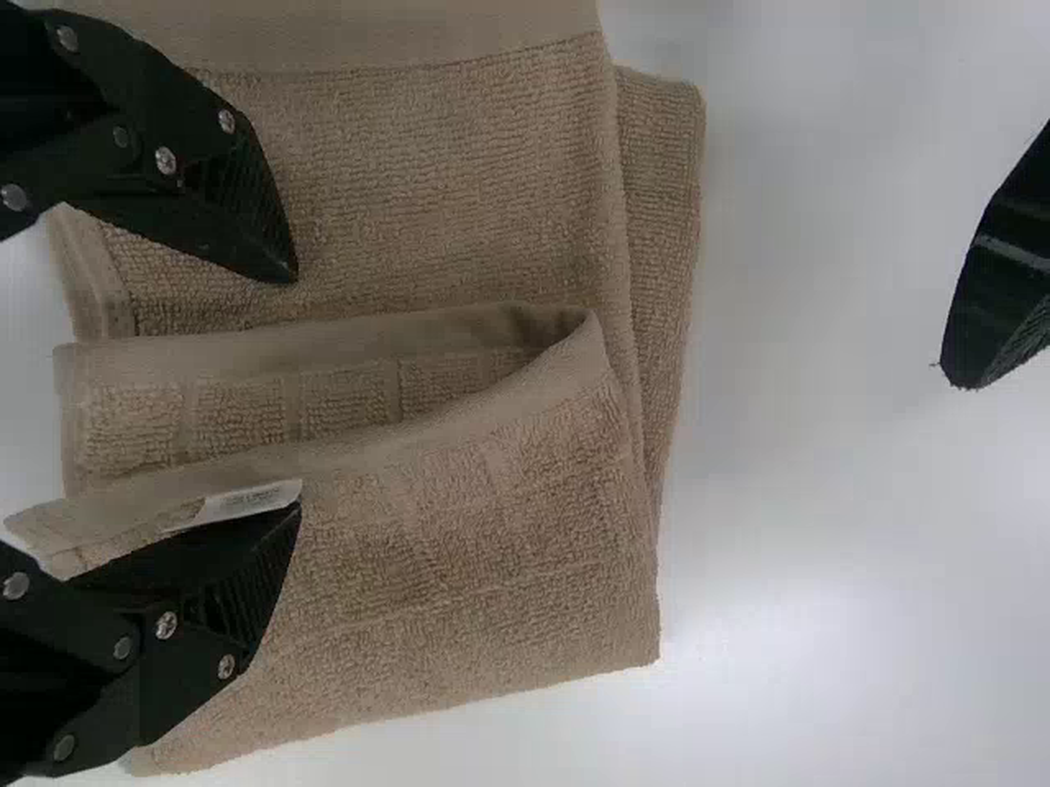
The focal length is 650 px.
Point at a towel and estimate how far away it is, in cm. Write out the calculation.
Pixel: (465, 373)
Edge pixels: (56, 354), (674, 414)
Span in the image = √((674 − 56)² + (414 − 354)²) = 621 px
Physical span ≈ 19.9 cm
Distance = focal length × physical span / span in the image = 650 × 19.9 / 621 = 20.8 cm
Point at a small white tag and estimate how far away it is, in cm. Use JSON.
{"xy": [264, 499], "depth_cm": 15.9}
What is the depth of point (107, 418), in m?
0.180
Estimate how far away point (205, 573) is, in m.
0.126
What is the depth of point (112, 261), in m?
0.190
